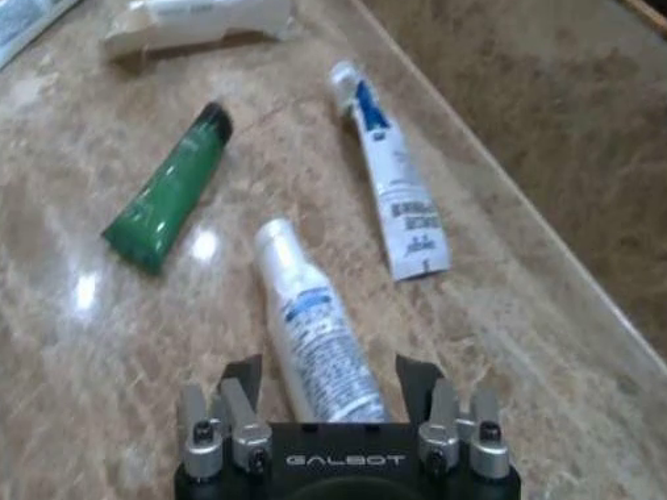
Q1. From the camera's point of view, is point (245, 62) or the small white bottle at (312, 338) farther away?
A) point (245, 62) B) the small white bottle at (312, 338)
A1. A)

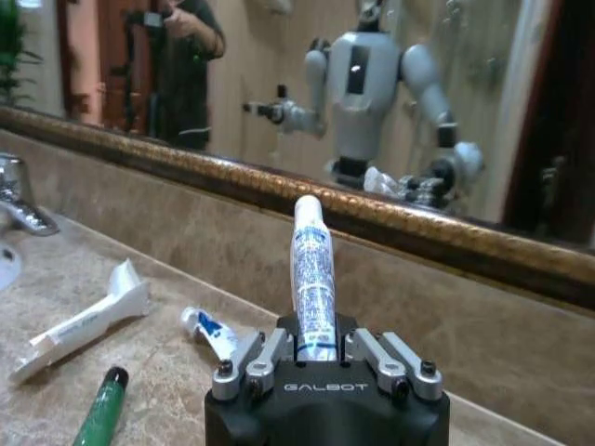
Q2. From the camera's point of view, is the slim white tube at (311, 283) or point (241, 225) farther away?
A) the slim white tube at (311, 283) B) point (241, 225)
A2. B)

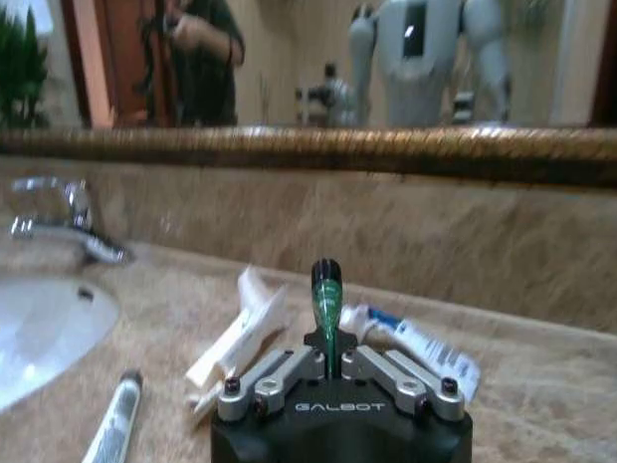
Q3. From the camera's point of view, is point (441, 133) or the green tube at (325, 309) farther away?
A) the green tube at (325, 309) B) point (441, 133)
A3. B)

